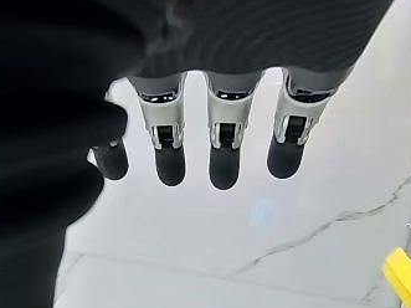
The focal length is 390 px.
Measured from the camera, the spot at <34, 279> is 2.4 inches away.
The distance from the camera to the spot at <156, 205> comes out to 31.9 inches.
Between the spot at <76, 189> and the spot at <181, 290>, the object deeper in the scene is the spot at <181, 290>.
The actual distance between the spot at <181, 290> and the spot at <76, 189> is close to 30.7 inches.
